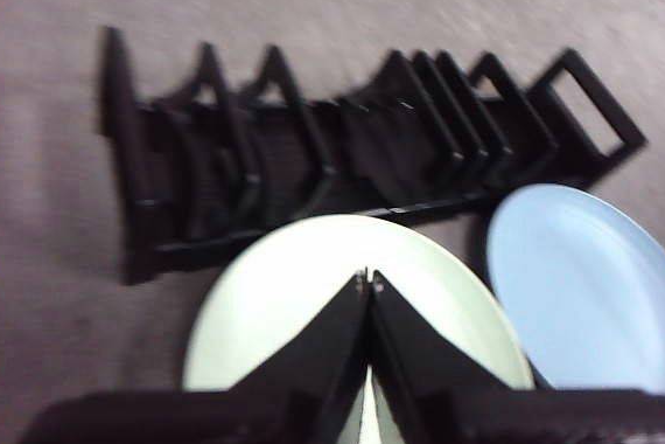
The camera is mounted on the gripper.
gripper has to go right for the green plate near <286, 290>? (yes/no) No.
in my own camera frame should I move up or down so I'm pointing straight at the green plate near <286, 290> Down.
